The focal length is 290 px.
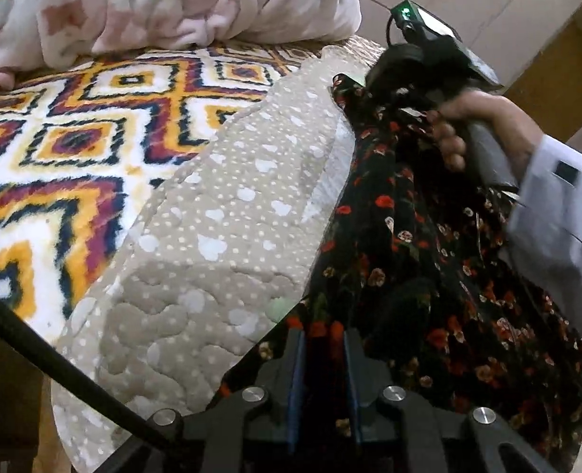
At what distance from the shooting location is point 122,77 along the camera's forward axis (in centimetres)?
25.0

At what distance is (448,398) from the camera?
13.7 centimetres

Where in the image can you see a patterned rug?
(65, 143)

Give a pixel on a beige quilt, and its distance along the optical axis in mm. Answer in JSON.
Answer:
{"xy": [231, 228], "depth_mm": 179}

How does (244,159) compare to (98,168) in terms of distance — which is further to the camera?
(244,159)

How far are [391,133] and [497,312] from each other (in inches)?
8.59

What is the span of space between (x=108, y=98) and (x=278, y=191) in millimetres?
200

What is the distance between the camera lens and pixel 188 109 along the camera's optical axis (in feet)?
0.827

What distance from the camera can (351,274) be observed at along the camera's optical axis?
15.6 centimetres

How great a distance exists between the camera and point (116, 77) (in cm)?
24.7

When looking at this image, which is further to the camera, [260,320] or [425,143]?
[425,143]

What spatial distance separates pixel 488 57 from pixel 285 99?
232.8 cm

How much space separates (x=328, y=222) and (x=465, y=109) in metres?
0.157

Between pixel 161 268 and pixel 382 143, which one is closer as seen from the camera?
pixel 161 268

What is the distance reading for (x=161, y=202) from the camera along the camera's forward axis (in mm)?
166

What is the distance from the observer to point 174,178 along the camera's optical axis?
18.4 cm

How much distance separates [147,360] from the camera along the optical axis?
0.111 m

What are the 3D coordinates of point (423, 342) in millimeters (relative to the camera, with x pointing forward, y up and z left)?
(154, -63, -79)

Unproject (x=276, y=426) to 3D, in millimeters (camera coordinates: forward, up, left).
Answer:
(63, -48, 5)
